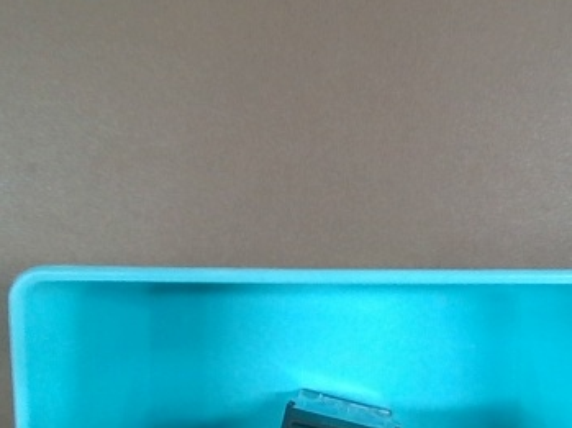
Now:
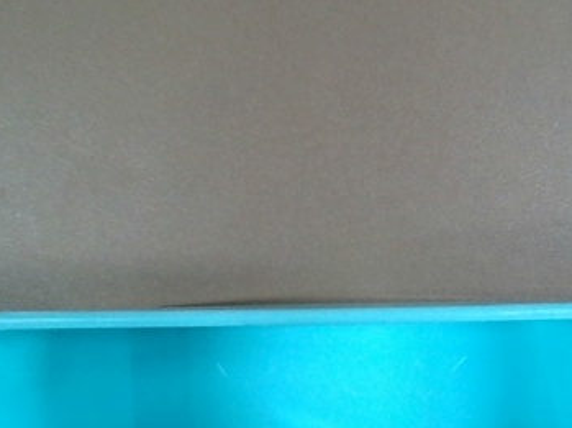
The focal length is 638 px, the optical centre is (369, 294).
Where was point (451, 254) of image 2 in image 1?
[445, 234]
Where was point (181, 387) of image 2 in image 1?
[195, 350]
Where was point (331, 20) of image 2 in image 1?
[341, 15]
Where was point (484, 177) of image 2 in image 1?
[477, 164]
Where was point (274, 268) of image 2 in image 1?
[283, 242]
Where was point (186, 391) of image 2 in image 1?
[199, 353]
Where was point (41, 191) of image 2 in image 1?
[71, 166]
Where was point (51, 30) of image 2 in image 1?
[83, 18]
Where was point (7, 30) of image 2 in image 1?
[42, 17]
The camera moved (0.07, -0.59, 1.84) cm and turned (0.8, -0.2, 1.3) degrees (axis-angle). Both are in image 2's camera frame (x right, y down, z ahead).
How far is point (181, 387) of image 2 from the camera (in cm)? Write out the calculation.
Same point in image 1: (195, 350)
Lens distortion: small
Without the rotation = (195, 350) rotated by (-0.8, 0.2, -1.3) degrees = (199, 363)
Parallax in y = 363 - 387 = -24 px
Pixels from centre = 363 - 294 = 69 px
Depth = (focal length × move down - pixels from centre × move ahead) / parallax = (638 × (-0.59) - 69 × 1.84) / (-24) = (-376.42 - 126.96) / (-24) = -503.38 / (-24) = 21.0 cm
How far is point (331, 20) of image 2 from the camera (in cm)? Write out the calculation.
Same point in image 1: (341, 15)
Lens distortion: small
Without the rotation = (341, 15) rotated by (-0.8, 0.2, -1.3) degrees = (337, 26)
Parallax in x = 337 - 331 = 6 px, too small to triangulate
Depth by eye ≈ 19.3 cm
